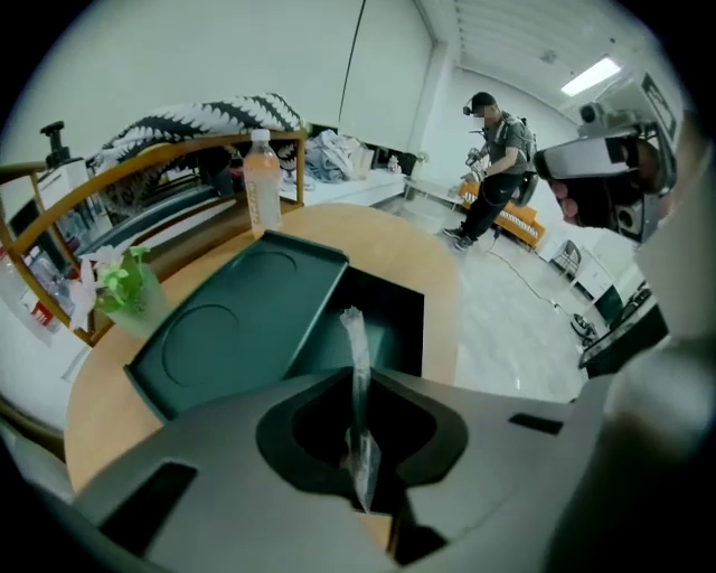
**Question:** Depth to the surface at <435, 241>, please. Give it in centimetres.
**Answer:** 50.1 cm

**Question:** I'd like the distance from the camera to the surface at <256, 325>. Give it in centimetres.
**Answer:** 14.6 cm

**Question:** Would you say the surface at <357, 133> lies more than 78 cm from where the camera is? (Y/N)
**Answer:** Y

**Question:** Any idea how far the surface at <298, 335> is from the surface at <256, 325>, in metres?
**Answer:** 0.042 m

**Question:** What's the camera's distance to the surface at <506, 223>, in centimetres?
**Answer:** 227.7 cm

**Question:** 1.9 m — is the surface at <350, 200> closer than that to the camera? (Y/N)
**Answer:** Y

